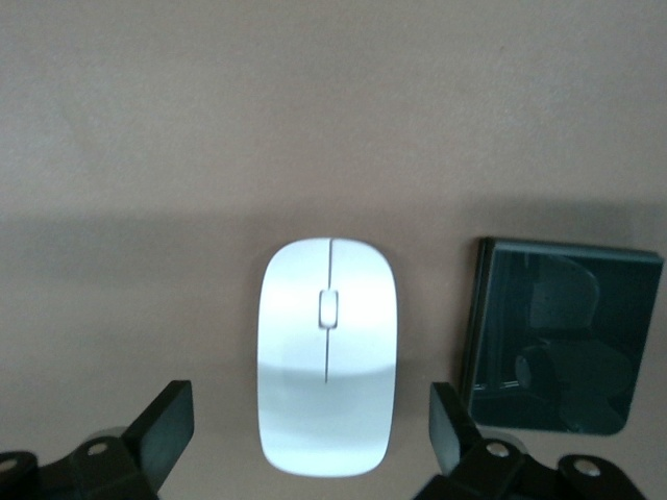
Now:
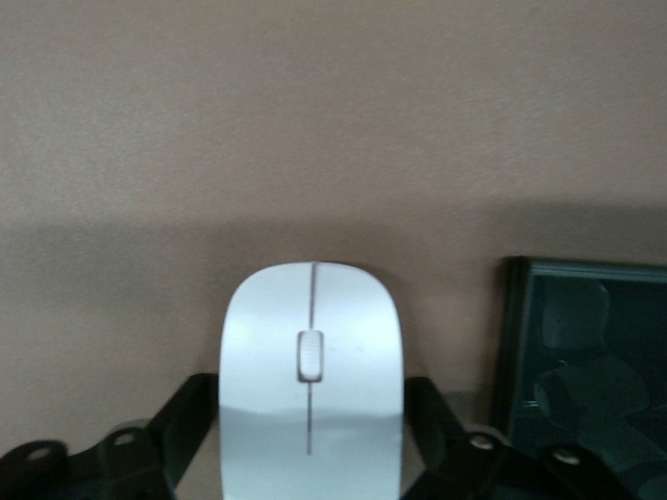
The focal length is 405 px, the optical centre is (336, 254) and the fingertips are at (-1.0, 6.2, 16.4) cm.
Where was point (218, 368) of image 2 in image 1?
[257, 320]
